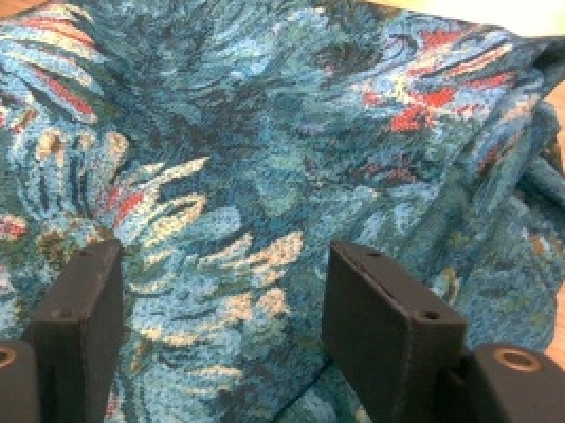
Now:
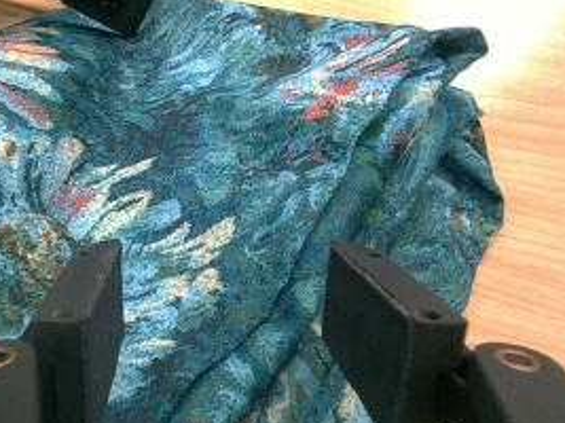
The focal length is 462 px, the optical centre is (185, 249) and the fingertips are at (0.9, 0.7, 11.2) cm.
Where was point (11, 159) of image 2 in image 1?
[56, 156]
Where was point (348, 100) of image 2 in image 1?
[442, 113]
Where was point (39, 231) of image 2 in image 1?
[86, 238]
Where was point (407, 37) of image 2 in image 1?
[508, 43]
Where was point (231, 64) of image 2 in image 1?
[287, 49]
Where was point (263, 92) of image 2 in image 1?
[334, 92]
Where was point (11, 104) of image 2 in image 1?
[54, 94]
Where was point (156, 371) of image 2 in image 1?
[225, 405]
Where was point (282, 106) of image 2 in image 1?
[361, 113]
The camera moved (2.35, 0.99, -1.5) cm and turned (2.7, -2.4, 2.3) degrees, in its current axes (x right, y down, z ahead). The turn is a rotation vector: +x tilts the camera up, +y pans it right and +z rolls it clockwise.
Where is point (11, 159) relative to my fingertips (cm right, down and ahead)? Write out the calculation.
Same point in image 1: (56, 156)
Lens distortion: small
With the camera's turn undone = (56, 156) rotated by (-2.7, 2.4, -2.3) degrees = (74, 184)
Disparity in x = 74 - 11 = 63 px
Pixels from centre = 74 - 185 = -111 px
Depth = (focal length * move right - pixels from centre * move ahead) / disparity = (462 * 2.35 - (-111) * (-1.5)) / 63 = (1085.7 - 166.5) / 63 = 919.2 / 63 = 14.6 cm
Right of the camera = (x - centre x) * depth / focal length = (11 - 185) * 14.6 / 462 = -5.5 cm
Down from the camera = (y - centre y) * depth / focal length = (159 - 249) * 14.6 / 462 = -2.8 cm
Offset = (right, down, depth) - fingertips = (-5.5, -2.8, 14.6) - (0.9, 0.7, 11.2) = (-6.4, -3.5, 3.4) cm
Between the fingers? no
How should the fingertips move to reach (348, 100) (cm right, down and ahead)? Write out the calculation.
Same point in image 1: (442, 113)
Lens distortion: small
With the camera's turn undone = (442, 113) rotated by (-2.7, 2.4, -2.3) degrees = (459, 123)
Disparity in x = 459 - 348 = 111 px
Pixels from centre = 459 - 185 = 274 px
Depth = (focal length * move right - pixels from centre * move ahead) / disparity = (462 * 2.35 - 274 * (-1.5)) / 111 = (1085.7 - (-411)) / 111 = 1496.7 / 111 = 13.5 cm
Right of the camera = (x - centre x) * depth / focal length = (348 - 185) * 13.5 / 462 = 4.8 cm
Down from the camera = (y - centre y) * depth / focal length = (100 - 249) * 13.5 / 462 = -4.4 cm
Offset = (right, down, depth) - fingertips = (4.8, -4.4, 13.5) - (0.9, 0.7, 11.2) = (3.9, -5.1, 2.3) cm
Between the fingers? no
